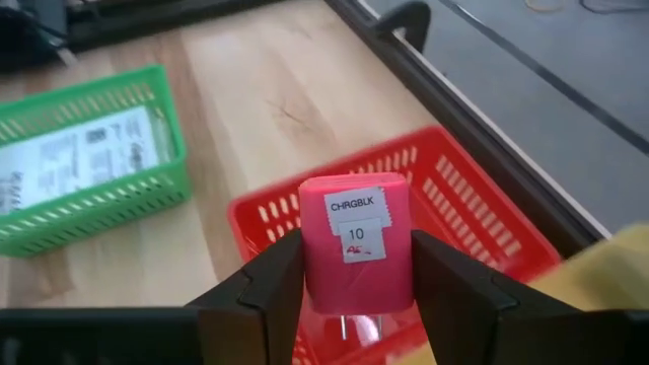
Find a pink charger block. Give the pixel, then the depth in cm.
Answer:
(356, 241), 9.3 cm

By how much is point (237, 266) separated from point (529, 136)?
1.548 m

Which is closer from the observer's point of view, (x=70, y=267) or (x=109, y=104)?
(x=70, y=267)

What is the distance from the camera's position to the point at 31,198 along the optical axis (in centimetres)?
22.3

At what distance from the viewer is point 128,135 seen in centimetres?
25.5

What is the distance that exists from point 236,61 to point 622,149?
169.6cm

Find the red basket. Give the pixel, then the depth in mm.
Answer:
(477, 219), 214 mm

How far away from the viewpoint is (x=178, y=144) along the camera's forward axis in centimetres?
21.8

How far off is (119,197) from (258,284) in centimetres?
19.9

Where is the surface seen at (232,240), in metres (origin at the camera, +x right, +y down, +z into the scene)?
(-0.068, 0.041, 0.242)

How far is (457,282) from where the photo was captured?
7.2cm

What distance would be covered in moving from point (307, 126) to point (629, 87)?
2.036m

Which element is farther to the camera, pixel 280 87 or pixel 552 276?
pixel 280 87

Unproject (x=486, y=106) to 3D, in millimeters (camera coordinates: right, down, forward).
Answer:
(750, -364, 1530)

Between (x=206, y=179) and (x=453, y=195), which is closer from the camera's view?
(x=453, y=195)

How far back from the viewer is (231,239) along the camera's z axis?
0.243 m

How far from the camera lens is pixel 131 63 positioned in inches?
14.22

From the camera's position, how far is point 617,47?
1.788 metres

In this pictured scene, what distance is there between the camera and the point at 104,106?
10.66 inches
